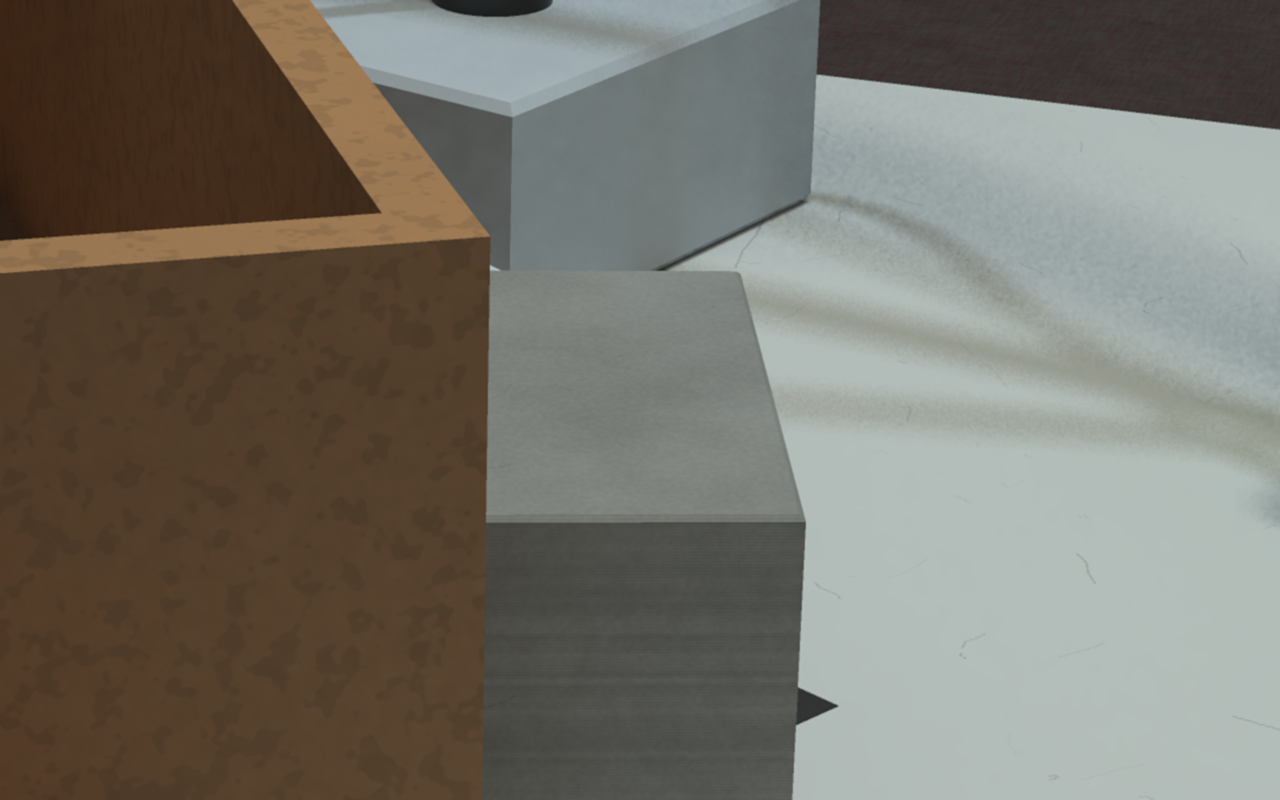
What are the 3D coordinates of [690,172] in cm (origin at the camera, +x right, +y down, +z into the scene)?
(1.0, -4.7, 81.0)

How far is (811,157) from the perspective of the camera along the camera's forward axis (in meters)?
0.850

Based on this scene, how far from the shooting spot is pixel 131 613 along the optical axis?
48.2cm

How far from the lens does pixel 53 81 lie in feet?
2.448

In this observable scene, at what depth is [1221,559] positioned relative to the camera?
68.6cm

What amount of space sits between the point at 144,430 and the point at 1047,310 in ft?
1.163

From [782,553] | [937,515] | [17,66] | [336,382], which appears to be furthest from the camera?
[17,66]

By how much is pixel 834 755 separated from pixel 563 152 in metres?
0.192

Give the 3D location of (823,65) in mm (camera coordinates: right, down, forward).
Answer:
(183, -333, 3906)

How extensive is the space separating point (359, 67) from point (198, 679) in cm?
9.6

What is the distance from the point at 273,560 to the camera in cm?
48.5

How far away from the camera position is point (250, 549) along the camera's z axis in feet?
1.585

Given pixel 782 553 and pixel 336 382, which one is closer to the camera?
pixel 336 382

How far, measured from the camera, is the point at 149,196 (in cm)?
65.0

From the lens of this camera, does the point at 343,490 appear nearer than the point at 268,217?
Yes

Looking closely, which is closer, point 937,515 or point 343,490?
point 343,490

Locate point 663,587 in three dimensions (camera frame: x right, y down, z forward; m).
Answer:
(0.003, 0.026, 0.542)

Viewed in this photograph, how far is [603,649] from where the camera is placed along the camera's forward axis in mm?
545

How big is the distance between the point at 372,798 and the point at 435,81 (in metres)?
0.286

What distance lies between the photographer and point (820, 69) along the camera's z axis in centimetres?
389.3

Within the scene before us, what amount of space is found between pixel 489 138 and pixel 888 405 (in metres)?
0.092

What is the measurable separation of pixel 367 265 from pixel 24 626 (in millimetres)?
61

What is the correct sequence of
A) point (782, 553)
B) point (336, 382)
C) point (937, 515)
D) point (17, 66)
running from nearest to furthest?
point (336, 382) < point (782, 553) < point (937, 515) < point (17, 66)
